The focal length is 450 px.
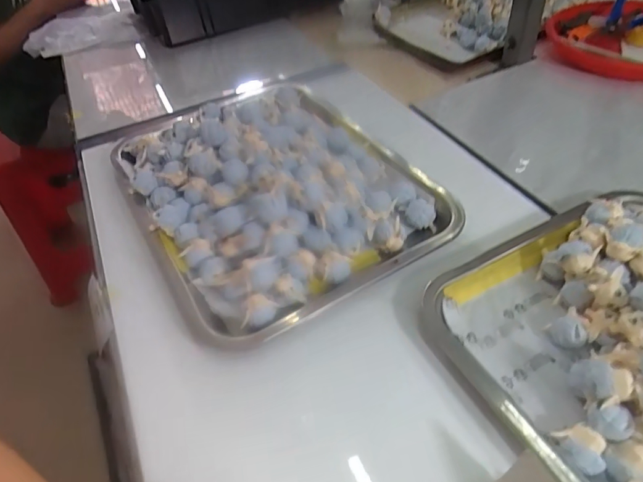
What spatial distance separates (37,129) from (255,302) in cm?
97.7

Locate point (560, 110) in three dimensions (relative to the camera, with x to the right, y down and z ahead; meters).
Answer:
(0.290, -0.158, 0.551)

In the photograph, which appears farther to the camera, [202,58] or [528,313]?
[202,58]

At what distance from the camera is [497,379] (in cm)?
32.3

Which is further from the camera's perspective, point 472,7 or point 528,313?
point 472,7

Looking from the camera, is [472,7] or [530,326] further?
[472,7]

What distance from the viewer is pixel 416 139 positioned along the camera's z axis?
0.52m

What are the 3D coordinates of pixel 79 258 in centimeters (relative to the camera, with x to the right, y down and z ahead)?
(-77.9, 5.7, 145.9)

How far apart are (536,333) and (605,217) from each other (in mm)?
125

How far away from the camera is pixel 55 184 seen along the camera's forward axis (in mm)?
1368

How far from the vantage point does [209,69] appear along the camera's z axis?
1.04 m

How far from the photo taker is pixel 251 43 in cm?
96.8

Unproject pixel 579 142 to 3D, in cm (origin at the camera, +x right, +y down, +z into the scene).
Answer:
(29.1, -11.1, 51.1)

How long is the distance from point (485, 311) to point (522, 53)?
0.48 meters

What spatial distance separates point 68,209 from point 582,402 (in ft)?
4.84

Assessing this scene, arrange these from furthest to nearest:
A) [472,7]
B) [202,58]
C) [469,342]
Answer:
[202,58] → [472,7] → [469,342]

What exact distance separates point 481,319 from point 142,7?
91.5 cm

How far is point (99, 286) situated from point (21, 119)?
869 millimetres

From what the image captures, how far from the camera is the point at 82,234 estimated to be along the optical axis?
144.8cm

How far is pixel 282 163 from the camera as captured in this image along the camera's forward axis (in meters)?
0.45

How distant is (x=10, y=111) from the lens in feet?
3.47

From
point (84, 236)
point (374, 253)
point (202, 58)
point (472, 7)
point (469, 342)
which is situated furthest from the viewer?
point (84, 236)

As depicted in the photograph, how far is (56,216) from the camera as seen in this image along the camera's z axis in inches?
55.88
